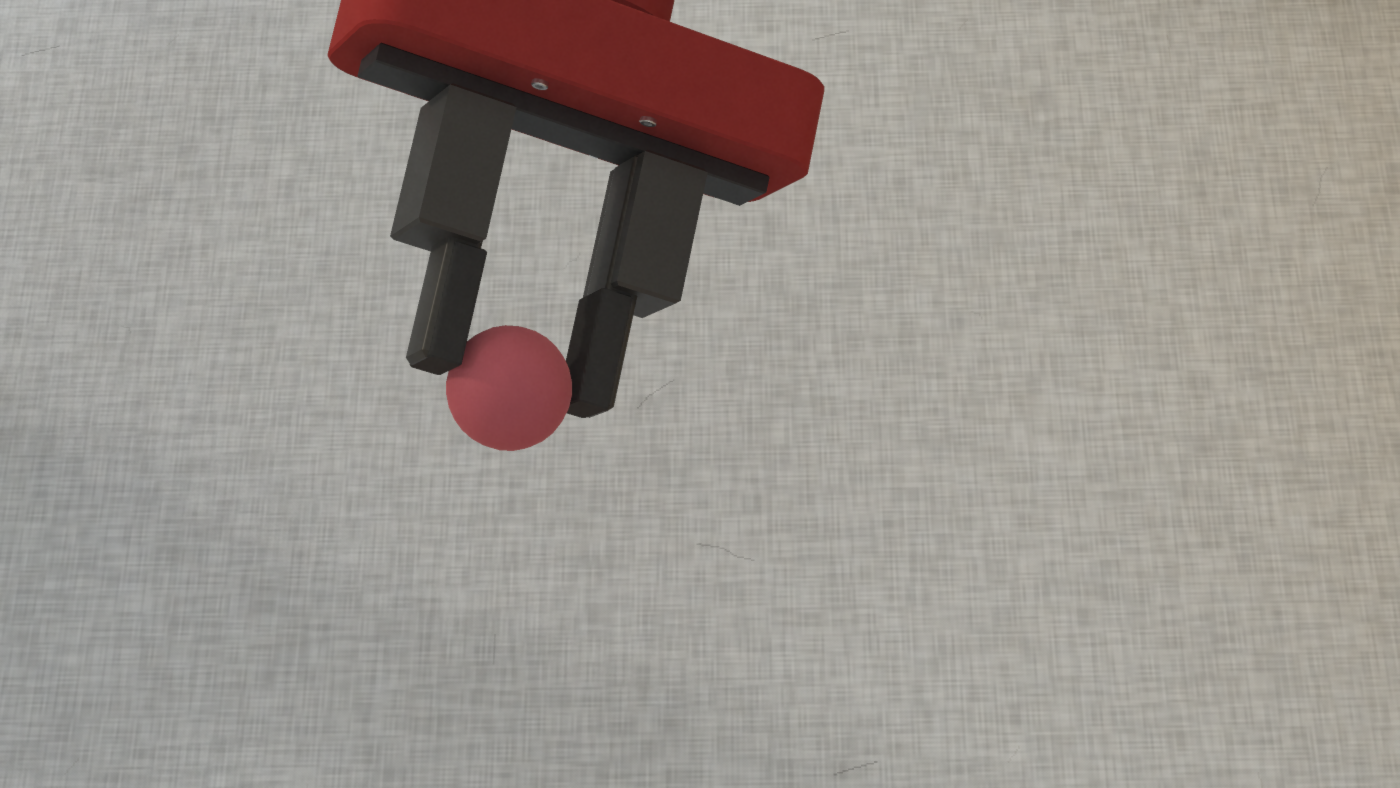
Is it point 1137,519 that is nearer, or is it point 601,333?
point 601,333

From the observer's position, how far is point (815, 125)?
30.42 inches

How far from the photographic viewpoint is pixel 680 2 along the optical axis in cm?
106.1

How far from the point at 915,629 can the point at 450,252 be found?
0.836 feet

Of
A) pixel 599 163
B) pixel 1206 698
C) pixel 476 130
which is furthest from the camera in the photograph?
pixel 599 163

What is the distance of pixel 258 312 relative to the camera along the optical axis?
0.986 m

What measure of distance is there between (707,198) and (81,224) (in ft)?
0.793

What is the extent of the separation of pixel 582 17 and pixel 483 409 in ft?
0.376

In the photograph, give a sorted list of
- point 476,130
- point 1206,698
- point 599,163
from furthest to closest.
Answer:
1. point 599,163
2. point 1206,698
3. point 476,130

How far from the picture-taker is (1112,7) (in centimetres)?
105.3

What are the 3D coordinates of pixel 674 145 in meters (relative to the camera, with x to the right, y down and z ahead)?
(-0.007, -0.073, 0.768)

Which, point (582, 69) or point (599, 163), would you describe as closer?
point (582, 69)

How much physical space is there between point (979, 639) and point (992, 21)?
0.910 ft

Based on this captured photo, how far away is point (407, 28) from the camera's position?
28.38 inches

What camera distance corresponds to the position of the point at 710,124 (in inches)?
29.66

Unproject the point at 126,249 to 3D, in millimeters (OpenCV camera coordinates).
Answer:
(-220, -55, 1004)

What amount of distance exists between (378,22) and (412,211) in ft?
0.176

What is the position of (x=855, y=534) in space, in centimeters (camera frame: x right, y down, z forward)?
(5.5, 5.0, 92.7)

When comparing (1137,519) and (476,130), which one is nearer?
(476,130)

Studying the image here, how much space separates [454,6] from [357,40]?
3.2 cm

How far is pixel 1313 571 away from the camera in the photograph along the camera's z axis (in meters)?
0.914

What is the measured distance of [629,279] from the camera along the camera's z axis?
751 mm

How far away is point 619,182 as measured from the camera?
769 millimetres
